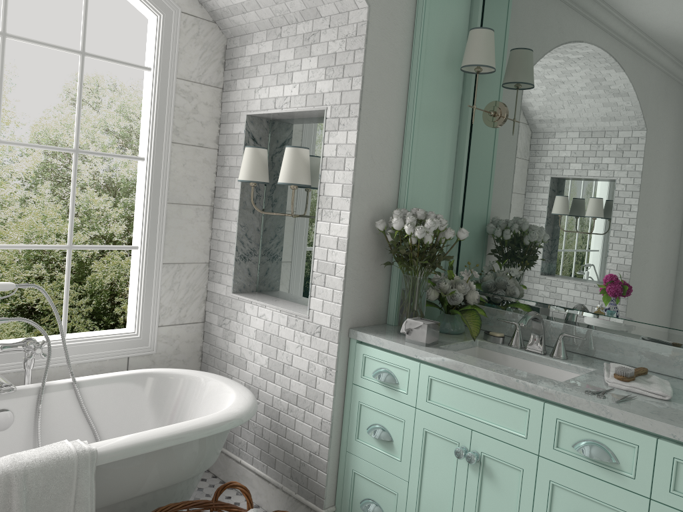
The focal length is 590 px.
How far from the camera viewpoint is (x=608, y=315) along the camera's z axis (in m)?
2.82

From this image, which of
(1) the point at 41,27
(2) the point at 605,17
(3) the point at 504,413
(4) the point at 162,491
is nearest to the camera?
(3) the point at 504,413

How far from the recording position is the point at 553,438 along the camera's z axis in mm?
2254

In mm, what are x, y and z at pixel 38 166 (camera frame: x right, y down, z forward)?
(-3985, -852, 7769)

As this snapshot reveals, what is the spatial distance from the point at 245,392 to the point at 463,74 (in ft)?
7.02

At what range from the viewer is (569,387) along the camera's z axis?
230 centimetres

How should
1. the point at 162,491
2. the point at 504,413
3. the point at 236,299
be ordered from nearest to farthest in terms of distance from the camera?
the point at 504,413
the point at 162,491
the point at 236,299

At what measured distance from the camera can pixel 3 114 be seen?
292 inches

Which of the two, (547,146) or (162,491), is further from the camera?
(547,146)

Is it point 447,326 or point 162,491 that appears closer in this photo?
point 162,491

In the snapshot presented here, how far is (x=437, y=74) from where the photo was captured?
3236 mm

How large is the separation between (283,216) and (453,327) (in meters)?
1.21

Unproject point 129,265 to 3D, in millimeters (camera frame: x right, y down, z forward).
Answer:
(-3155, 515, 8805)

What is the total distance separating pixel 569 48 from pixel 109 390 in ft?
9.69

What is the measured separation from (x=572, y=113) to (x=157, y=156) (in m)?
2.30

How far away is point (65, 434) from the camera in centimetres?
293

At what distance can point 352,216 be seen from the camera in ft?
9.68

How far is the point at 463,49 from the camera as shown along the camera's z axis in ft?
11.1

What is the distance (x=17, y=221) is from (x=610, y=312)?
7.33m

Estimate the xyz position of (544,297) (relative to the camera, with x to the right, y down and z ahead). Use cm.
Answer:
(105, 34, 304)

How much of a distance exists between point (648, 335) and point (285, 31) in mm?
2427

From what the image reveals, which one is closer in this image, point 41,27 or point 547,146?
point 547,146

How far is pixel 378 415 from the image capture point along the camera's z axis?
2.88 m
